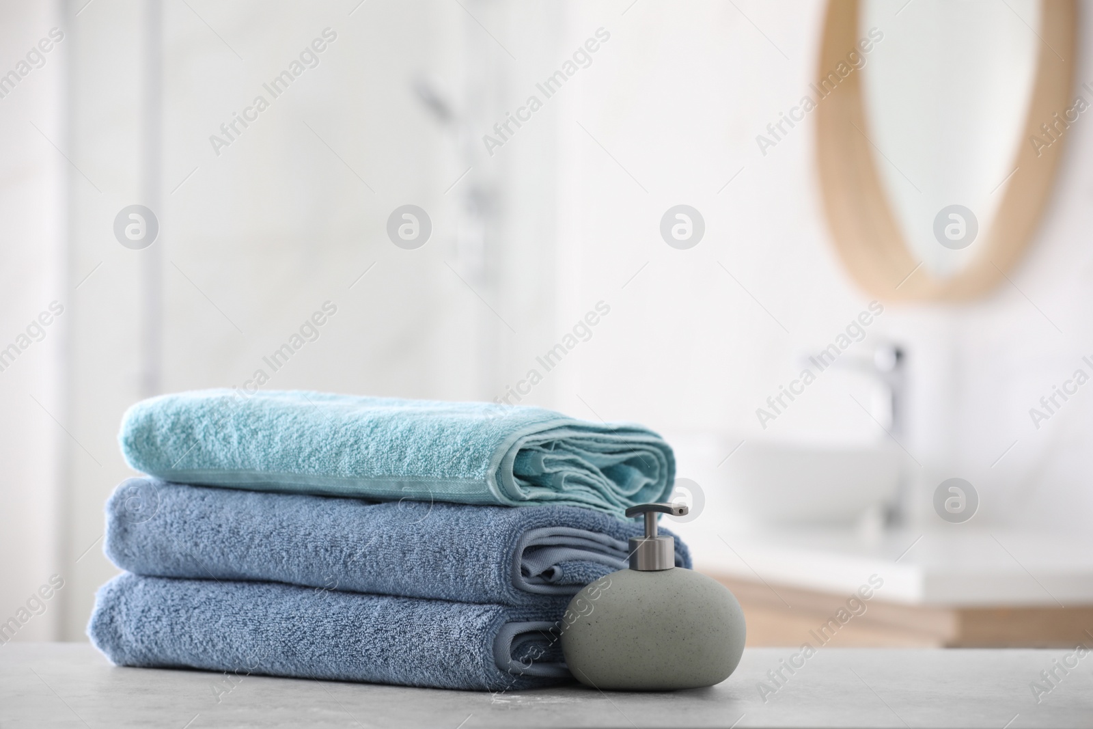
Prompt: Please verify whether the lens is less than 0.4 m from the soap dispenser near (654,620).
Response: No

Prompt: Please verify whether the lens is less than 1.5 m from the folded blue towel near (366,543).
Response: Yes

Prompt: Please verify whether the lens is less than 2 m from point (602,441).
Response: Yes

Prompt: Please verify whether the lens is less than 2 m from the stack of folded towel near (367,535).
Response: Yes

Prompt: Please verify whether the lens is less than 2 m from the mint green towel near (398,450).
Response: Yes

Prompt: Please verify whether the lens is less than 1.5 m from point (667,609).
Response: Yes

